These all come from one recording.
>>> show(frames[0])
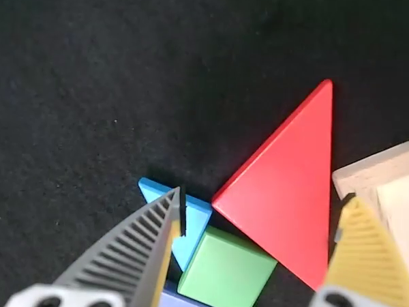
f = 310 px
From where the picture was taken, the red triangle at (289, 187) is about 128 mm away.
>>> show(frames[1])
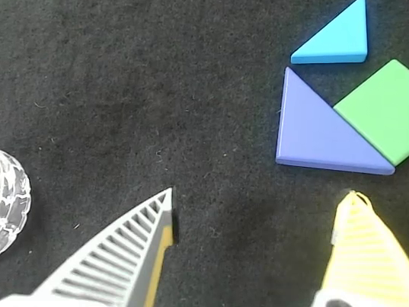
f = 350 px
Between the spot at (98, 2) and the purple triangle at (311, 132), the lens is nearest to the purple triangle at (311, 132).
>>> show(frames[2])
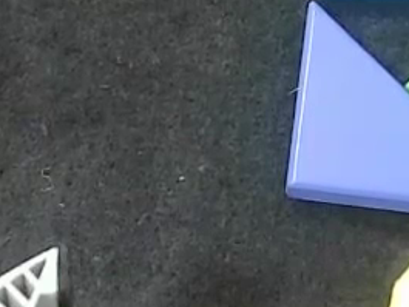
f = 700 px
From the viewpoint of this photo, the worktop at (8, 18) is 183 mm away.
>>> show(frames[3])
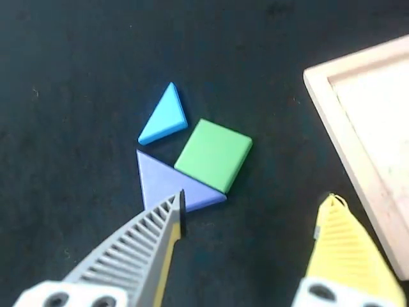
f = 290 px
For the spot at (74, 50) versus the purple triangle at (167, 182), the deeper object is the spot at (74, 50).
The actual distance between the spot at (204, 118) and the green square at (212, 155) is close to 33 mm.
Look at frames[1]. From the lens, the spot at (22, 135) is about 189 mm away.
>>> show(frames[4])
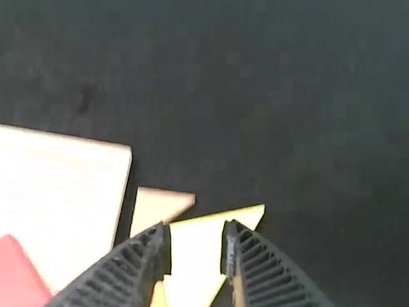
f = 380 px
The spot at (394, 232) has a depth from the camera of 233 mm.
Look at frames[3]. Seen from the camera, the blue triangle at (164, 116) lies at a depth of 184 mm.
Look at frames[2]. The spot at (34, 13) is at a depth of 184 mm.
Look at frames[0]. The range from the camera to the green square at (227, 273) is 141 mm.
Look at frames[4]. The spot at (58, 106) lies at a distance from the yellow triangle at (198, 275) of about 132 mm.
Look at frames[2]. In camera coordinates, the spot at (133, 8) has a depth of 182 mm.
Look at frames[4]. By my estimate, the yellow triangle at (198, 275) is 211 mm from the camera.
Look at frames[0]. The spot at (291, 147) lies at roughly 124 mm from the camera.
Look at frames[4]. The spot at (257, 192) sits 230 mm from the camera.
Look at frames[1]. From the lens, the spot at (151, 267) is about 100 mm away.
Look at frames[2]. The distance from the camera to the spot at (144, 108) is 172 mm.
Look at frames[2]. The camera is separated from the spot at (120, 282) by 158 mm.
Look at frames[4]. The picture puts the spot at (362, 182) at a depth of 240 mm.
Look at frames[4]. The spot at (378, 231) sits 232 mm from the camera.
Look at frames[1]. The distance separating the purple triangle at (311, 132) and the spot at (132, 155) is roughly 86 mm.
